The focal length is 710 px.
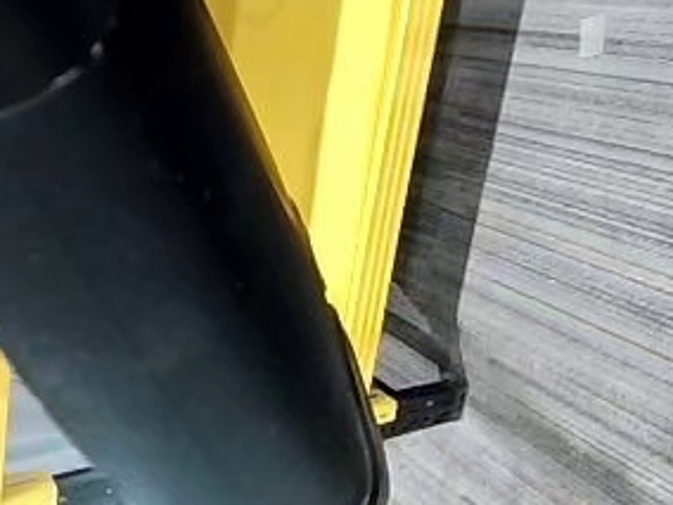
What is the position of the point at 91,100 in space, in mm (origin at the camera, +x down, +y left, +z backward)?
(-13, 21, -58)

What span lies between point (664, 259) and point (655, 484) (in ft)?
0.71

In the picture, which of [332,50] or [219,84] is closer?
[219,84]

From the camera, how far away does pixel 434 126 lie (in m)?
0.92

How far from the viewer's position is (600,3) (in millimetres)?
734

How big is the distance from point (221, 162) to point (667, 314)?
0.73 m

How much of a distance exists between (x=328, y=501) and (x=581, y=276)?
0.73m

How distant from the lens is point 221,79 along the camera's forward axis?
0.07 metres

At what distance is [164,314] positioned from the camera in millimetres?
74

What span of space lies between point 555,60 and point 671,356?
316mm

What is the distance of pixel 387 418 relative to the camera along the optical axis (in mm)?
883

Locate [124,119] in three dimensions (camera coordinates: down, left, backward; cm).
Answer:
(-1.2, 1.9, -6.1)

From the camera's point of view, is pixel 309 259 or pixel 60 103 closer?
pixel 60 103

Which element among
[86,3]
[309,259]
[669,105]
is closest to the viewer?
[86,3]

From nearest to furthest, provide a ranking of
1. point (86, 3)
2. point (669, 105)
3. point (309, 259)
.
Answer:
point (86, 3)
point (309, 259)
point (669, 105)

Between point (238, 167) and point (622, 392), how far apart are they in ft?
2.52

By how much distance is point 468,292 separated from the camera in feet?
2.96

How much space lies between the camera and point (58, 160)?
0.06 meters

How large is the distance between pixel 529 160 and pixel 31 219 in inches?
31.49

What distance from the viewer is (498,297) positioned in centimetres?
86.9

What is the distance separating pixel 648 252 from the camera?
731mm

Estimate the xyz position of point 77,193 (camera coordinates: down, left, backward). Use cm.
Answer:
(-0.5, 2.4, -6.3)

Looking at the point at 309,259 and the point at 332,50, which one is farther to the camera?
the point at 332,50
